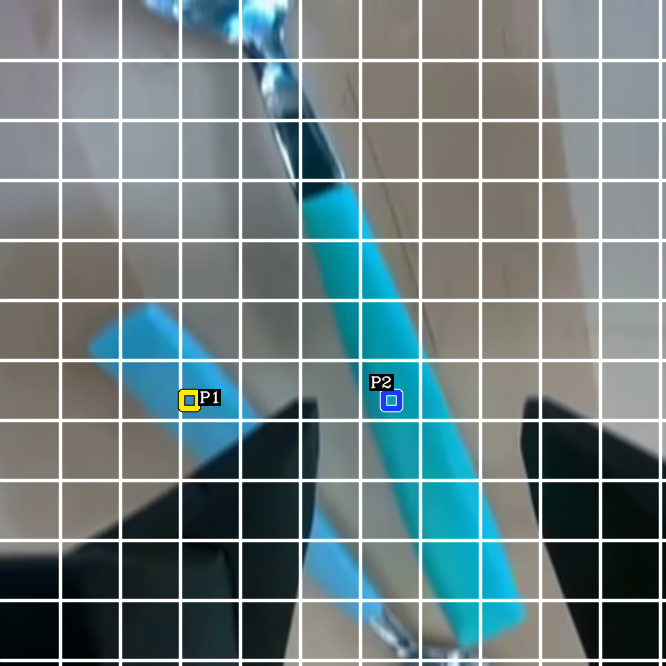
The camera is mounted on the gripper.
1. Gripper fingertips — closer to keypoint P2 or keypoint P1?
keypoint P2
